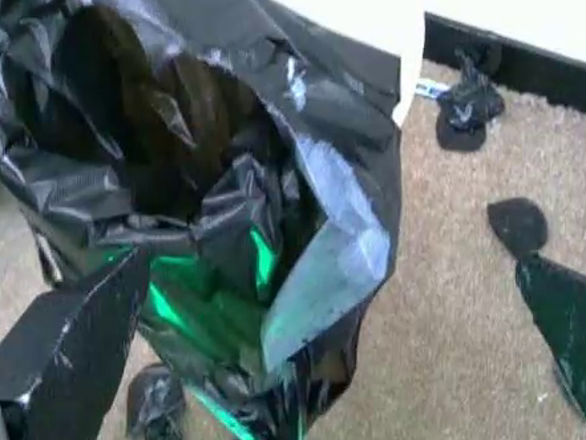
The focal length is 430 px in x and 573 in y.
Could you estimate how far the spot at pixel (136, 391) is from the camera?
437 millimeters
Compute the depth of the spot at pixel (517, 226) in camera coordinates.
498 millimeters
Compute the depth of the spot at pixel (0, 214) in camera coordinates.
575 millimeters
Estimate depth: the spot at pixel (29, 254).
538 millimeters
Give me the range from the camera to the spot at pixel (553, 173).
533 millimeters
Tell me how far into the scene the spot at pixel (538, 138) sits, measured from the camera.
559 millimeters
